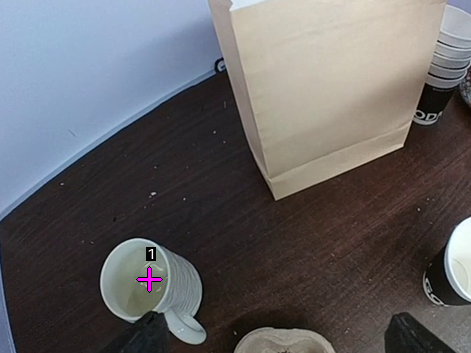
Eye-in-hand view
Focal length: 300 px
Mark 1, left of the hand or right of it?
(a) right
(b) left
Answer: b
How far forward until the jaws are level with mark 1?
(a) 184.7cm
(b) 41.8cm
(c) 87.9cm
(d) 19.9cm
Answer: d
